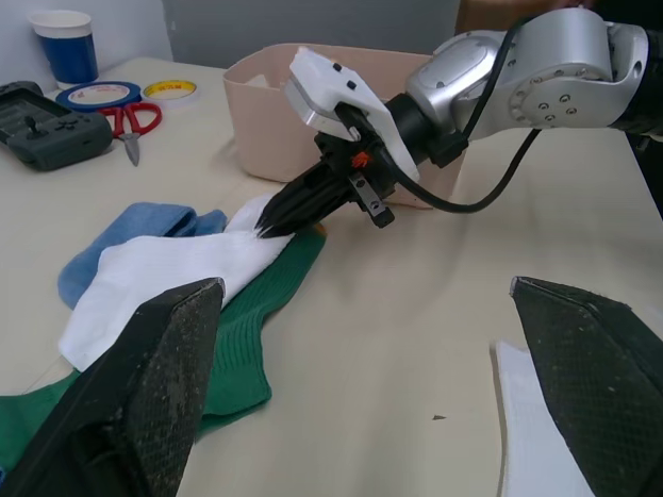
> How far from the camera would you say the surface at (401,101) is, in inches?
10.8 in
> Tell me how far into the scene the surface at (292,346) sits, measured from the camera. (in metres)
0.265 m
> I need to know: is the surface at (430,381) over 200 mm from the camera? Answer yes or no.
yes
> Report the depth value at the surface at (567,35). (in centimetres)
23.5 cm
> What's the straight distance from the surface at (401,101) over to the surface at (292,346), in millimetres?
172 mm
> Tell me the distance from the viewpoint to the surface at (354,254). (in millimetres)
335 mm
